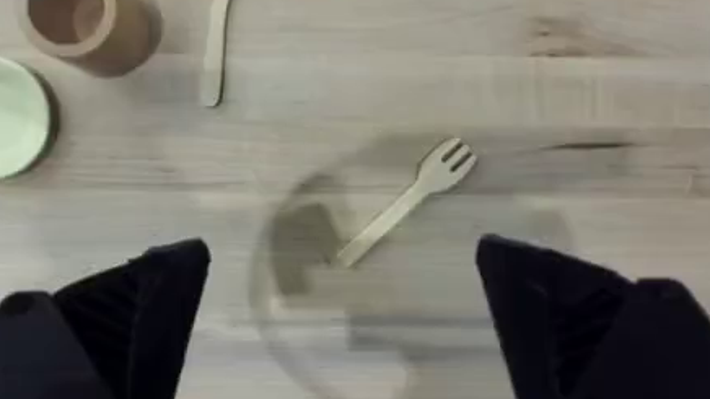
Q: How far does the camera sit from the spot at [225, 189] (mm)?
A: The distance from the camera to the spot at [225, 189] is 393 mm.
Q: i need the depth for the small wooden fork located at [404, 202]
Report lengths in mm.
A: Looking through the camera, the small wooden fork located at [404, 202] is about 395 mm away.
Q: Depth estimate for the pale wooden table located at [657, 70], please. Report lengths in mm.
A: The range from the camera to the pale wooden table located at [657, 70] is 397 mm.
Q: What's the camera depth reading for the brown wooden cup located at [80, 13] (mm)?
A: The depth of the brown wooden cup located at [80, 13] is 366 mm.
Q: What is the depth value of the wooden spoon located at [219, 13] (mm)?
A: Looking through the camera, the wooden spoon located at [219, 13] is about 387 mm away.
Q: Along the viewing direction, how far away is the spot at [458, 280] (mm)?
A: Measured from the camera, the spot at [458, 280] is 398 mm away.
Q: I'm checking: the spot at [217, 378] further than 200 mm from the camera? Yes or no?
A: yes
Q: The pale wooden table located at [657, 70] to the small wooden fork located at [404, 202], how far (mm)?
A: The pale wooden table located at [657, 70] and the small wooden fork located at [404, 202] are 186 mm apart.
